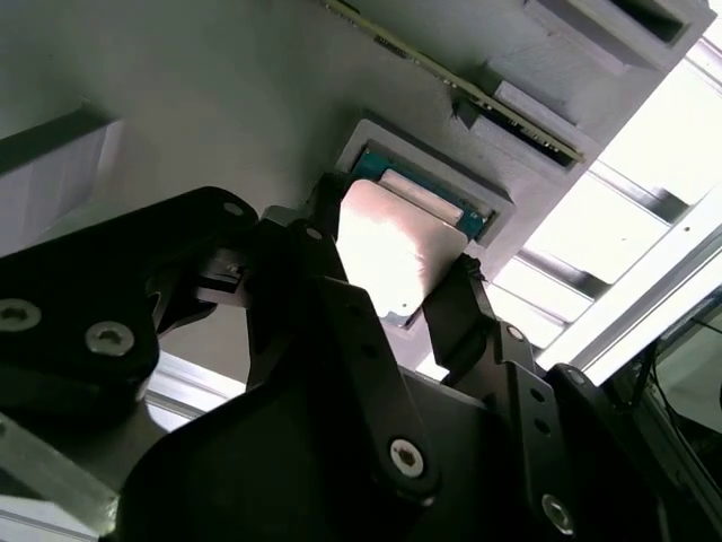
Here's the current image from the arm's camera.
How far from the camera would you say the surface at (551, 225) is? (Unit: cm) It's roughly 16.6 centimeters from the lens.
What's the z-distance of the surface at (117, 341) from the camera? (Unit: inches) Somewhere near 2.5 inches.
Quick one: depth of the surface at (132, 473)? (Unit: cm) The camera is 5.5 centimeters from the surface at (132, 473).
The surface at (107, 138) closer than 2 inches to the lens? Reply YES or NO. NO
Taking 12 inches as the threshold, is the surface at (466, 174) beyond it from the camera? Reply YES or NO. NO
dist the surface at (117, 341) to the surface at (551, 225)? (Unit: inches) Approximately 5.9 inches.
